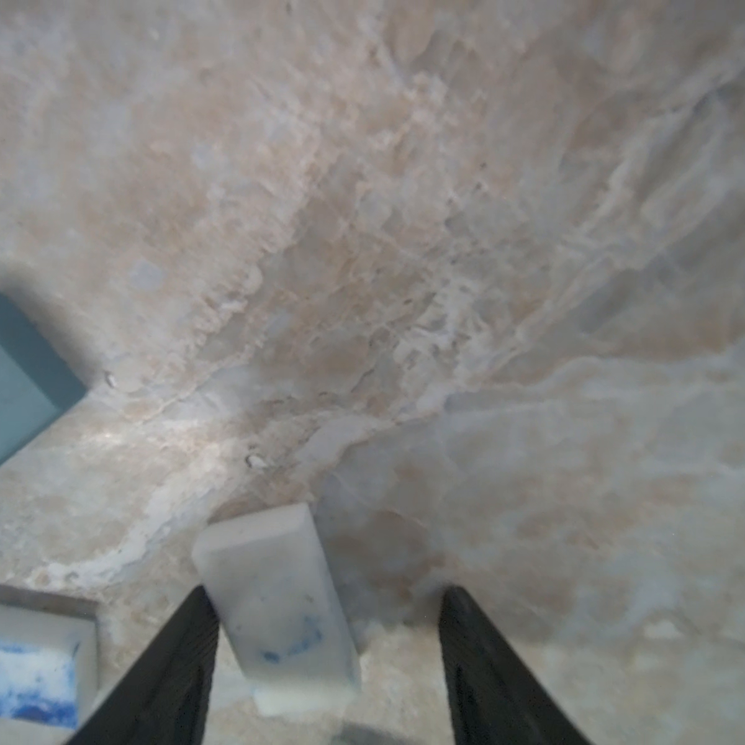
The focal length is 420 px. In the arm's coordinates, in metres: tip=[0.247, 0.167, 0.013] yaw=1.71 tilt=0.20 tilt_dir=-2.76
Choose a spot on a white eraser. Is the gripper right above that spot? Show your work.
White eraser: pixel (278, 613)
Going straight down, the gripper lands at: (334, 611)
Gap right in the picture ≈ -0.011 m
Gap up in the picture ≈ 0.007 m
Picture right, in the arm's axes = (cos(yaw), sin(yaw)) = (cos(1.71), sin(1.71)) = (-0.139, 0.990)
Picture up, in the arm's axes = (-sin(yaw), cos(yaw)) = (-0.990, -0.139)
Move = gap right × picture right + gap up × picture up = -0.011 × (-0.139, 0.990) + 0.007 × (-0.990, -0.139) = (-0.005, -0.012) m
Target = tip + move = (0.247, 0.167) + (-0.005, -0.012) = (0.242, 0.155) m
Distance to move = √((-0.005)² + (-0.012)²) = 0.013 m
Lined up (within 0.02 m)? 0.013 < 0.02, so yes
